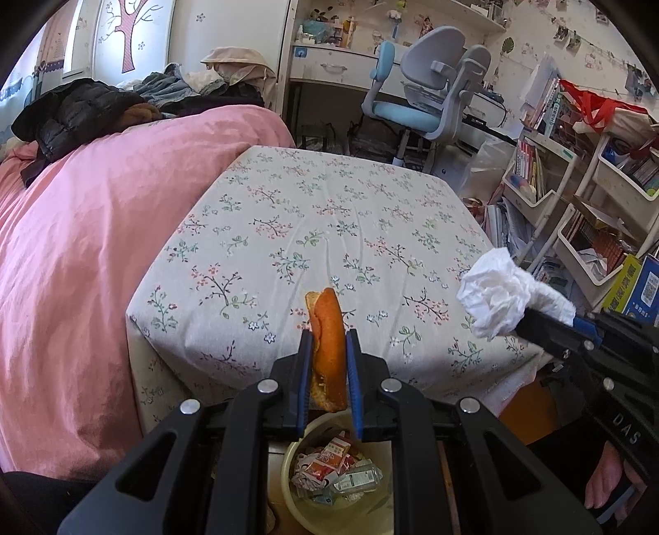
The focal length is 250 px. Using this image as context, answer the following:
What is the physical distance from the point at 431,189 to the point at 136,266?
54.6 cm

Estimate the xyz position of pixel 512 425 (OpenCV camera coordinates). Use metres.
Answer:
(0.588, 0.479, 0.549)

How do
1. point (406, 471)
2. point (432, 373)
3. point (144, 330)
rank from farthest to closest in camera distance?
point (432, 373)
point (144, 330)
point (406, 471)

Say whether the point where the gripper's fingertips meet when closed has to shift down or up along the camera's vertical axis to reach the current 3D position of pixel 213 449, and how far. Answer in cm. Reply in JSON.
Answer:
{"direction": "down", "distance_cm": 2.1}

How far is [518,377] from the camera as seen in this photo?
0.255 meters

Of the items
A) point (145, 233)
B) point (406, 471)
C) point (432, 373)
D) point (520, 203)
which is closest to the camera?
point (406, 471)

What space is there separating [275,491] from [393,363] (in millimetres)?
427

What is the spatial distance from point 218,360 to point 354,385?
16.3 centimetres

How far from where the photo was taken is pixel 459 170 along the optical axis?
1002mm

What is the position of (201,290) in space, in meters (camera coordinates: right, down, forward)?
(-0.121, 0.013, 0.218)

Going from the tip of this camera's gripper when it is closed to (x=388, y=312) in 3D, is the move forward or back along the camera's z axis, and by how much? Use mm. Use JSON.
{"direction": "forward", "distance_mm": 111}

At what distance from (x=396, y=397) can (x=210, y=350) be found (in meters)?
0.174

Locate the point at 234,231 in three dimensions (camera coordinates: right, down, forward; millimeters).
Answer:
(-116, -55, 292)

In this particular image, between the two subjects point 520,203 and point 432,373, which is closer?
point 432,373

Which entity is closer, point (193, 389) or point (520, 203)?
point (193, 389)

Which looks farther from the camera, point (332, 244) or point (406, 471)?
point (332, 244)

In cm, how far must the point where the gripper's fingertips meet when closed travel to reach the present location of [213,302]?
13.3

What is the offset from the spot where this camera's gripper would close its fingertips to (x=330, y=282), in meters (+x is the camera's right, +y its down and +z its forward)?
(0.002, -0.029, 0.130)

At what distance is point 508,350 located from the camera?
225 millimetres

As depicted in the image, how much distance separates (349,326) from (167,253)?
0.213m

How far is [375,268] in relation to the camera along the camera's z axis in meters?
0.288

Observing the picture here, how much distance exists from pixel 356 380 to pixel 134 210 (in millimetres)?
329

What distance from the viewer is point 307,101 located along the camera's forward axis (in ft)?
4.730

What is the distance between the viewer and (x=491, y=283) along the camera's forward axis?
0.383 ft

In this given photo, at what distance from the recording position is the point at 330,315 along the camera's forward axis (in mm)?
121

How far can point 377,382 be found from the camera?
82mm

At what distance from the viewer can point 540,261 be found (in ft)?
2.215
